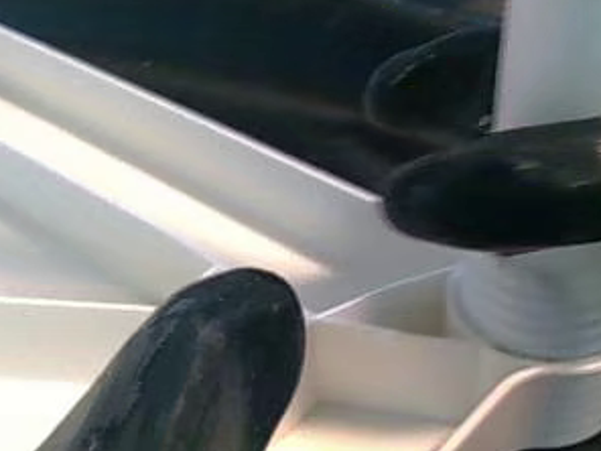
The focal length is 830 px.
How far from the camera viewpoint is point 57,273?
26.0cm

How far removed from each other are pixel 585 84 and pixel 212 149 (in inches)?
5.45

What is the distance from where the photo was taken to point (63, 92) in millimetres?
323

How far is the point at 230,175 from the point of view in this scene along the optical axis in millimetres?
271

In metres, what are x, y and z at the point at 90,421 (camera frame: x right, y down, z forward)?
(-0.017, 0.016, 0.069)

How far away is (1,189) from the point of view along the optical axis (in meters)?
0.284

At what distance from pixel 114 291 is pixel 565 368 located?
5.23 inches

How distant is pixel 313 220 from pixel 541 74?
9.8 centimetres

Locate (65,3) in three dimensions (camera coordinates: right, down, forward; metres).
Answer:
(-0.111, -0.106, 0.405)

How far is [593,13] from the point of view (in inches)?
6.20

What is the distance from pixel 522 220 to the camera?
154 mm

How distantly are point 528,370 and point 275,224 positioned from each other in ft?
0.328

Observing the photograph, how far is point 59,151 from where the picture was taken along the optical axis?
1.024 ft

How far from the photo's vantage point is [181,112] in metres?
0.278

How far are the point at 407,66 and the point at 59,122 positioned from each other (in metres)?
0.156

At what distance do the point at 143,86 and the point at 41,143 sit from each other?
0.195 ft

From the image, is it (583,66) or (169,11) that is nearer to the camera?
(583,66)

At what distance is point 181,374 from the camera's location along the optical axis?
0.074m

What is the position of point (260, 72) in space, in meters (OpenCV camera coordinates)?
(-0.016, -0.065, 0.352)
